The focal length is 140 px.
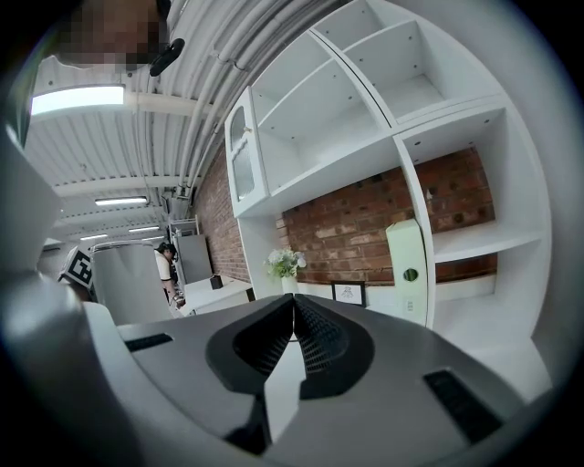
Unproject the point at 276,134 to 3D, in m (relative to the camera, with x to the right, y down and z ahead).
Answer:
(-0.086, -0.434, 0.579)

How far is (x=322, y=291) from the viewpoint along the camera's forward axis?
0.675 meters

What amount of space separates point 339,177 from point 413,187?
9.99 inches

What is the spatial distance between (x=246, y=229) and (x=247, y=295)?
0.956m

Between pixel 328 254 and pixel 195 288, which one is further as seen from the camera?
pixel 195 288

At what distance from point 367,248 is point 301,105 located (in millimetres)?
666

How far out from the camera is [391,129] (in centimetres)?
21.9

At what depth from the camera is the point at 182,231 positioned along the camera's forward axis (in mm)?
2702

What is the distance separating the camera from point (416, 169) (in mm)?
398

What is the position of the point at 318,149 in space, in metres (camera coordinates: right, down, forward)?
(0.114, -0.370, 0.605)

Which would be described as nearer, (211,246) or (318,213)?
(318,213)

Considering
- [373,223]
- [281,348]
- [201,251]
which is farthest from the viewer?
[201,251]

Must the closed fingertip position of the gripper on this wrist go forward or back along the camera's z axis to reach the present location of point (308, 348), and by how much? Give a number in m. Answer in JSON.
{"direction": "back", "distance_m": 0.024}

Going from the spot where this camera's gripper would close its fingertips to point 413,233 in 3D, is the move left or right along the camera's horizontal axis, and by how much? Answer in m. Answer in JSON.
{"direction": "right", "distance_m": 0.227}

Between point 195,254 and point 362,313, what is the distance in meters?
2.825

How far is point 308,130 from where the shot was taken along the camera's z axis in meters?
0.602

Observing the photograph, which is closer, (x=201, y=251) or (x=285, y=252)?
(x=285, y=252)

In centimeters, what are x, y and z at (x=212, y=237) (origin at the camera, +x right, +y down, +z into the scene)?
(-144.1, 19.8, 221.2)

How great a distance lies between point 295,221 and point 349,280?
18.03 inches

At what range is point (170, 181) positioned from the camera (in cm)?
243.2

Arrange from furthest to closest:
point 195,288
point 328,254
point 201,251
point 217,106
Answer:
1. point 201,251
2. point 195,288
3. point 217,106
4. point 328,254

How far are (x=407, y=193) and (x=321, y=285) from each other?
58.3cm

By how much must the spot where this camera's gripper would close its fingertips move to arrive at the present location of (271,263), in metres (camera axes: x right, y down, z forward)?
(-0.092, 0.108, 0.481)

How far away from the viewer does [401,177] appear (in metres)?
0.449

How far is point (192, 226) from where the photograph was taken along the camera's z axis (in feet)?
9.347

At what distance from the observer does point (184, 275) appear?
1934 mm

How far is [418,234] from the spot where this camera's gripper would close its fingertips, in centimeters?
25.5
